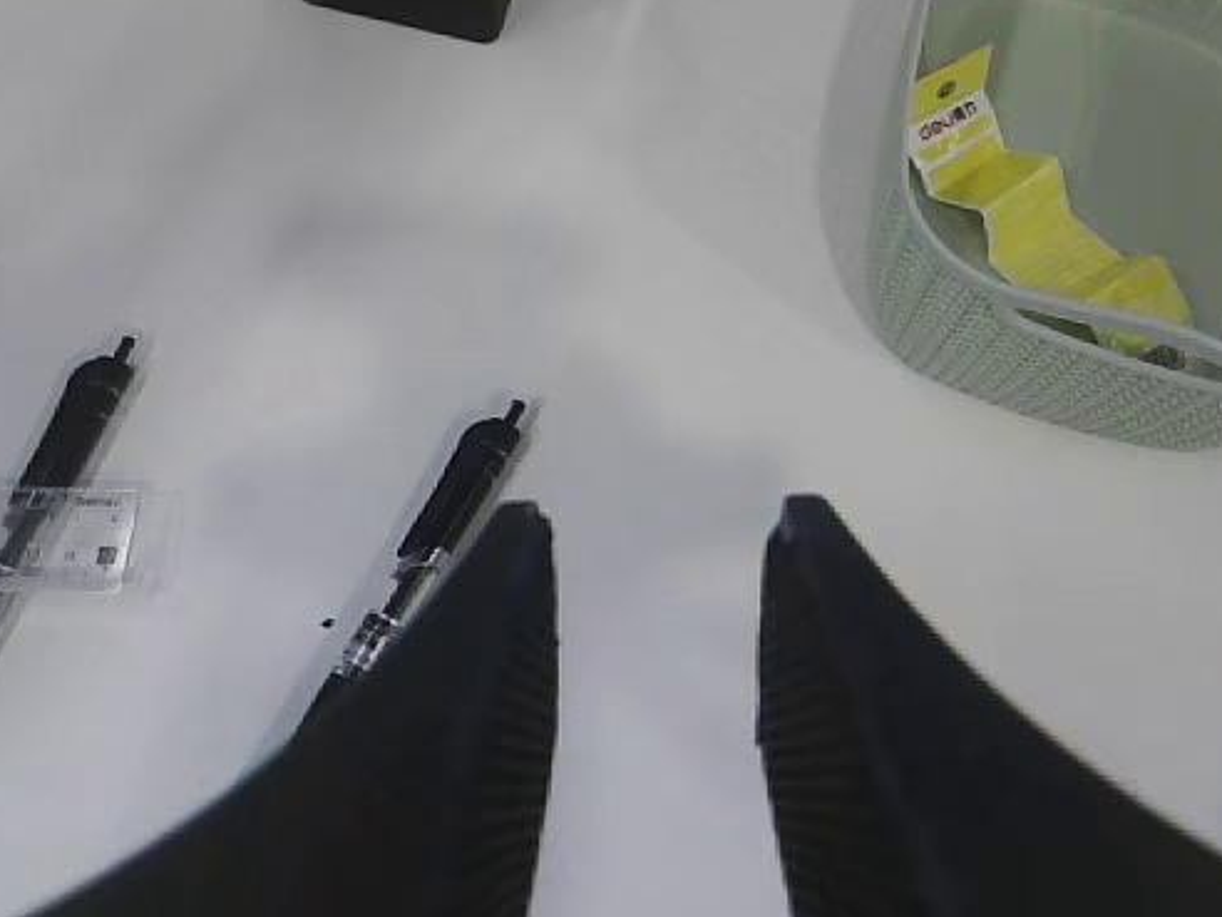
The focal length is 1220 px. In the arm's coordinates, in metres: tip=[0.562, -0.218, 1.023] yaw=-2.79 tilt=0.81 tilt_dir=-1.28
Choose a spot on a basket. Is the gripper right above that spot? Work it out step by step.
Basket: pixel (1108, 356)
Where the gripper would land: (581, 689)
Gap right in the picture ~ 0.138 m
Gap up in the picture ~ 0.080 m
Picture right, in the arm's axes = (cos(yaw), sin(yaw)) = (cos(-2.79), sin(-2.79)) = (-0.939, -0.344)
Picture up, in the arm's axes = (-sin(yaw), cos(yaw)) = (0.344, -0.939)
Move = gap right * picture right + gap up * picture up = 0.138 * (-0.939, -0.344) + 0.080 * (0.344, -0.939) = (-0.102, -0.123) m
Target = tip + move = (0.562, -0.218) + (-0.102, -0.123) = (0.460, -0.341) m
Length of the move = sqrt((-0.102)**2 + (-0.123)**2) = 0.160 m
Lined up (within 0.02 m)? 0.160 >= 0.02, so no
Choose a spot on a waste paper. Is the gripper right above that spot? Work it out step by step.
Waste paper: pixel (1031, 219)
Where the gripper would land: (581, 689)
Gap right in the picture ~ 0.152 m
Gap up in the picture ~ 0.152 m
Picture right, in the arm's axes = (cos(yaw), sin(yaw)) = (cos(-2.79), sin(-2.79)) = (-0.939, -0.344)
Picture up, in the arm's axes = (-sin(yaw), cos(yaw)) = (0.344, -0.939)
Move = gap right * picture right + gap up * picture up = 0.152 * (-0.939, -0.344) + 0.152 * (0.344, -0.939) = (-0.090, -0.195) m
Target = tip + move = (0.562, -0.218) + (-0.090, -0.195) = (0.472, -0.413) m
Length of the move = sqrt((-0.090)**2 + (-0.195)**2) = 0.215 m
Lined up (within 0.02 m)? 0.215 >= 0.02, so no
